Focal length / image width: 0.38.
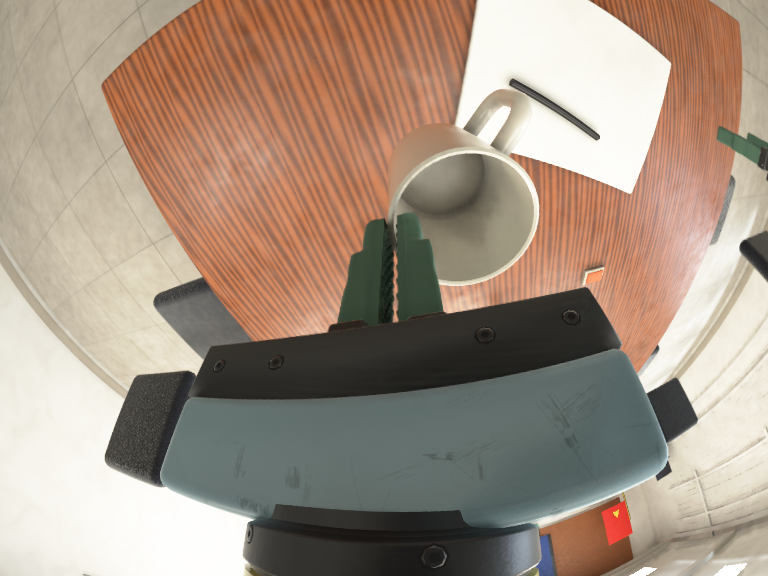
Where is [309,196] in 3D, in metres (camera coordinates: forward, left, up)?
(0.510, 0.139, 0.171)

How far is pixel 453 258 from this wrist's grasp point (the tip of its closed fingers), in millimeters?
49

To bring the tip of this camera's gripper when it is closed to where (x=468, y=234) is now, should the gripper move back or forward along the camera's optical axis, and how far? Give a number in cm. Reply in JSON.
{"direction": "forward", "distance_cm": 4.3}

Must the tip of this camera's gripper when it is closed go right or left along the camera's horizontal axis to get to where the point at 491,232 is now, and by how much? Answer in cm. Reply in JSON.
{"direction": "right", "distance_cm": 6.4}

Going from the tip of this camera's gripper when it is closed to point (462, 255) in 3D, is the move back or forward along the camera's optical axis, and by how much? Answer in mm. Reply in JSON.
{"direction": "forward", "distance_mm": 30}

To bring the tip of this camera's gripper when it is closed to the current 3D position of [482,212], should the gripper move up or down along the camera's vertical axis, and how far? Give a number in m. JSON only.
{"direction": "up", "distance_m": 0.025}

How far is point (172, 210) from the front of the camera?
1.626ft

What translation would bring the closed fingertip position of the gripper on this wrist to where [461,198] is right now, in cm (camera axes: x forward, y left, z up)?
(6.4, -5.5, 4.1)

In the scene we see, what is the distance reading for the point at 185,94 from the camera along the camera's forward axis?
0.347 meters

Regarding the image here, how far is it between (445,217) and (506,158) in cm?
10.4

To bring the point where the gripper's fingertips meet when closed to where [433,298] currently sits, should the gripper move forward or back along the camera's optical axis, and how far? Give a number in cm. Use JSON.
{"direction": "back", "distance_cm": 6.0}

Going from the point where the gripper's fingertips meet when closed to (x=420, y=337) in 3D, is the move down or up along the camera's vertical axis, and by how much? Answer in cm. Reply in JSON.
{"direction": "down", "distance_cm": 4.0}

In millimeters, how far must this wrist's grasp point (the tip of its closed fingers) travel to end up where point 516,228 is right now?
72

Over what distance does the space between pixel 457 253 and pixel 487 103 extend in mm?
100

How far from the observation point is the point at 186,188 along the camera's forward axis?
46.9 centimetres

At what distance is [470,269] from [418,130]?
0.097 metres

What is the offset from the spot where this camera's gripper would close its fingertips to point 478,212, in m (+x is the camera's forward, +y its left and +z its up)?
(0.049, -0.063, 0.026)

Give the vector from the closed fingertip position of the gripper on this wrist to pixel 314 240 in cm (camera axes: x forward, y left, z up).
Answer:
(42.5, 14.8, 6.8)

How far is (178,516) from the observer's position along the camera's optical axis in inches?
97.16

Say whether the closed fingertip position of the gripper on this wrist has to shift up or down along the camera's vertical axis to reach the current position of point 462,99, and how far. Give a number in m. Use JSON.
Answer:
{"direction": "up", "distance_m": 0.278}
